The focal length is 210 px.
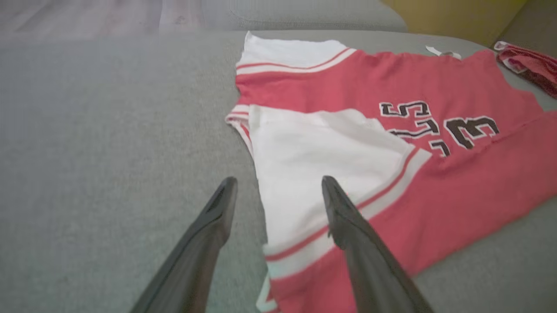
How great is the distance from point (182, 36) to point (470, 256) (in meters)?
0.40

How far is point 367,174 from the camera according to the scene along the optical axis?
6.36 inches

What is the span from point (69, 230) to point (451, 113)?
0.35m

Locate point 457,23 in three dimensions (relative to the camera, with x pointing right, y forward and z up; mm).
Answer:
(514, 578, 411)

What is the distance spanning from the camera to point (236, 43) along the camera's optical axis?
11.12 inches

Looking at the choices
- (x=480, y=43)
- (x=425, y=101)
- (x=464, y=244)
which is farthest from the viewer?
(x=480, y=43)

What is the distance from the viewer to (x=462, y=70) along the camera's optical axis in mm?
299

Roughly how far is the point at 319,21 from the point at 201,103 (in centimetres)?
46.3

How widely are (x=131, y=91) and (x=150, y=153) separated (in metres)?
0.09

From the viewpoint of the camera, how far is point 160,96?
197 millimetres

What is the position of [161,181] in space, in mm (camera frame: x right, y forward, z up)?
(-82, 147, -11)

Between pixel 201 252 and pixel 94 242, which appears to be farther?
pixel 94 242

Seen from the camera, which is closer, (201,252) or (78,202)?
(201,252)

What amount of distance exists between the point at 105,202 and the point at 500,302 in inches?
11.06

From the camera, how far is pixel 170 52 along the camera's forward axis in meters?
0.25

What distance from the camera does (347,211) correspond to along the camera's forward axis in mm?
82

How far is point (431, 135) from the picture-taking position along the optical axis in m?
0.20

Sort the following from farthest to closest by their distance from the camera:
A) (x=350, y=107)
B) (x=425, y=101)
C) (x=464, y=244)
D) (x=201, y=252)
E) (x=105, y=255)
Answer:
(x=425, y=101)
(x=350, y=107)
(x=464, y=244)
(x=105, y=255)
(x=201, y=252)

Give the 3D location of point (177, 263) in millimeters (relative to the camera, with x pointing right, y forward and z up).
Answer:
(-29, 61, -28)

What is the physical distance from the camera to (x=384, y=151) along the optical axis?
0.17 metres

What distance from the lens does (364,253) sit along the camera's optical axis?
0.07 m

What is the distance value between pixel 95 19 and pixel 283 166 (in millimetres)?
1626

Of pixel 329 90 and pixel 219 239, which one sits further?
pixel 329 90
